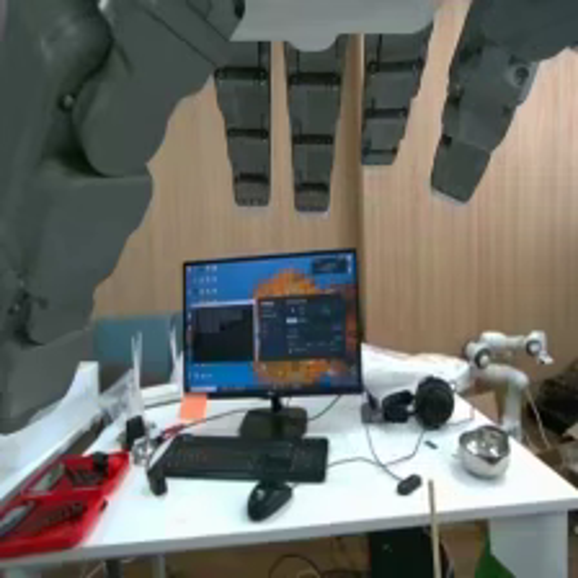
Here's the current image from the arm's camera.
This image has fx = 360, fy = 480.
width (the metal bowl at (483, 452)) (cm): 11.0
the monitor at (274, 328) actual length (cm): 54.3
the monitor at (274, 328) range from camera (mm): 1080
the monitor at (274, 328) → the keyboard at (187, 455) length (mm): 361
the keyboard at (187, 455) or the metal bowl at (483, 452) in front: metal bowl
